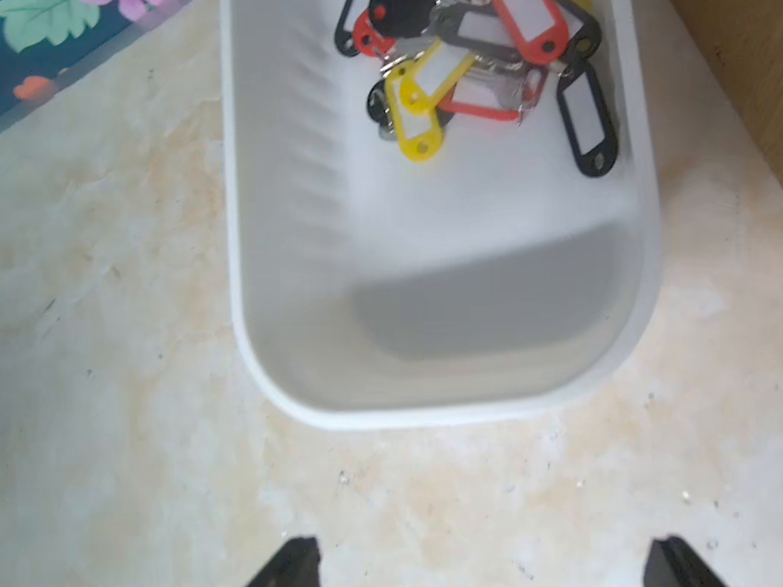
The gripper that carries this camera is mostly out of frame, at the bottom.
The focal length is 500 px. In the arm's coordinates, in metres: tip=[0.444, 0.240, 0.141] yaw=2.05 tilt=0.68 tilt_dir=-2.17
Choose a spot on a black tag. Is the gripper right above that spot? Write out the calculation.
Black tag: pixel (399, 8)
Going straight down, the gripper lands at: (571, 449)
Error right in the image ≈ -0.076 m
Error up in the image ≈ 0.192 m
Image right, in the arm's axes = (cos(yaw), sin(yaw)) = (cos(2.05), sin(2.05)) = (-0.461, 0.887)
Image up, in the arm's axes = (-sin(yaw), cos(yaw)) = (-0.887, -0.461)
Move = error right × image right + error up × image up = -0.076 × (-0.461, 0.887) + 0.192 × (-0.887, -0.461) = (-0.135, -0.156) m
Goal = tip + move = (0.444, 0.240) + (-0.135, -0.156) = (0.309, 0.084) m
Length of the move = √((-0.135)² + (-0.156)²) = 0.206 m
Lined up (within 0.02 m)? 0.206 ≥ 0.02, so no
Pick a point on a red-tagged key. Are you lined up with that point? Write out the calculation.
Red-tagged key: pixel (533, 18)
Going straight down, the gripper lands at: (571, 449)
Error right in the image ≈ -0.009 m
Error up in the image ≈ 0.168 m
Image right, in the arm's axes = (cos(yaw), sin(yaw)) = (cos(2.05), sin(2.05)) = (-0.461, 0.887)
Image up, in the arm's axes = (-sin(yaw), cos(yaw)) = (-0.887, -0.461)
Move = error right × image right + error up × image up = -0.009 × (-0.461, 0.887) + 0.168 × (-0.887, -0.461) = (-0.145, -0.085) m
Goal = tip + move = (0.444, 0.240) + (-0.145, -0.085) = (0.299, 0.155) m
Length of the move = √((-0.145)² + (-0.085)²) = 0.168 m
Lined up (within 0.02 m)? 0.168 ≥ 0.02, so no
